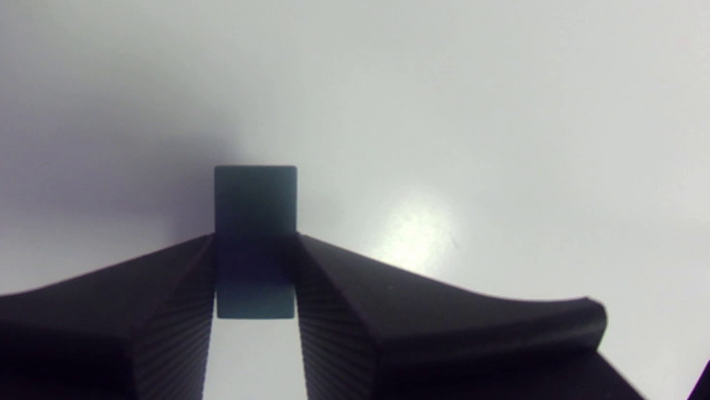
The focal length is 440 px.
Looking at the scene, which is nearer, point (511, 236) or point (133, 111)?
point (133, 111)

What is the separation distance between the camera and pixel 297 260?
0.130 metres

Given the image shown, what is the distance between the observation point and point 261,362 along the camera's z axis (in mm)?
149

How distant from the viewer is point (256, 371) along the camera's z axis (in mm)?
149

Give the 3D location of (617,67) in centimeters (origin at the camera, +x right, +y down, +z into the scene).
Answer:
(14.5, -6.2, 19.6)

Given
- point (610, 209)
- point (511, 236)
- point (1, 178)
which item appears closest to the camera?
point (1, 178)

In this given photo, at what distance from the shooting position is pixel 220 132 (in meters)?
0.132

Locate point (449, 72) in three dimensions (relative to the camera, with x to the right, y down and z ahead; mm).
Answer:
(37, -47, 158)

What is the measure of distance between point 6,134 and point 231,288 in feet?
0.297

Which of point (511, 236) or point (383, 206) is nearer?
point (383, 206)

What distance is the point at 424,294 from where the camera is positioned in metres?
0.074

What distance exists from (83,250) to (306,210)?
0.249 ft

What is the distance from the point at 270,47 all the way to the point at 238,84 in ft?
0.054

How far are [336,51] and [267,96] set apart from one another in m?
0.029

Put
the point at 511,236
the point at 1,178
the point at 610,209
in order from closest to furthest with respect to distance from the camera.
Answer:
the point at 1,178 < the point at 511,236 < the point at 610,209

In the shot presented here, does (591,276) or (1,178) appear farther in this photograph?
(591,276)

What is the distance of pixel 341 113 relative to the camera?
14.5 centimetres

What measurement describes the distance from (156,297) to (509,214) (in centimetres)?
14.8

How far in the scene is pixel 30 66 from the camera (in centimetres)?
10.7

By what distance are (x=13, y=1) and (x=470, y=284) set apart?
202 millimetres

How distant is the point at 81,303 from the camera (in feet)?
0.186

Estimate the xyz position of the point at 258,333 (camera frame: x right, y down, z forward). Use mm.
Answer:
(-32, 48, 147)

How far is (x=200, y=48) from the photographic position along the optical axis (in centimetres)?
12.6
